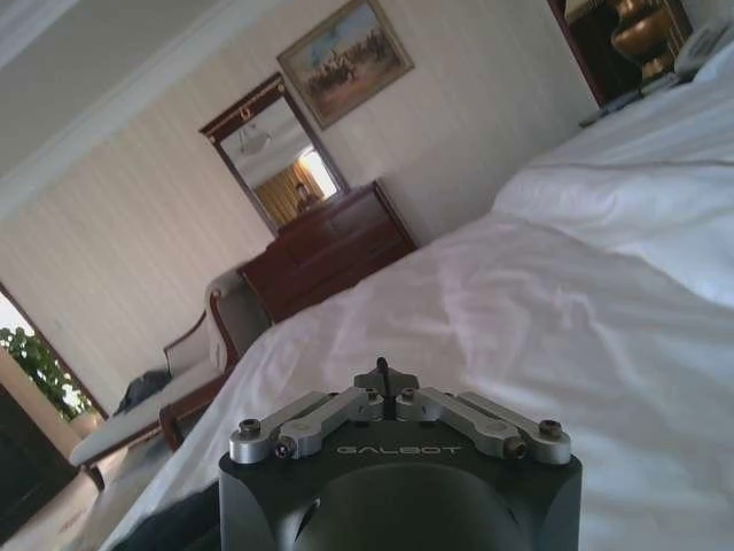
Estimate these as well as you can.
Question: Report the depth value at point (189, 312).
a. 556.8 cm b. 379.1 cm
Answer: b. 379.1 cm

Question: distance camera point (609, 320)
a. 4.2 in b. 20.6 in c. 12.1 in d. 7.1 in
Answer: b. 20.6 in

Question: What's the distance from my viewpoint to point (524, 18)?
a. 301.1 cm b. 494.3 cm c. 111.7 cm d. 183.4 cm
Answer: a. 301.1 cm

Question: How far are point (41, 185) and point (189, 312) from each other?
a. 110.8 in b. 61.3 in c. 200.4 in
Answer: b. 61.3 in

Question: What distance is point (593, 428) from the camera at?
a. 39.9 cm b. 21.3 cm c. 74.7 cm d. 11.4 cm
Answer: a. 39.9 cm

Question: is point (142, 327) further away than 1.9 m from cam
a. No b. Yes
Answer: b. Yes

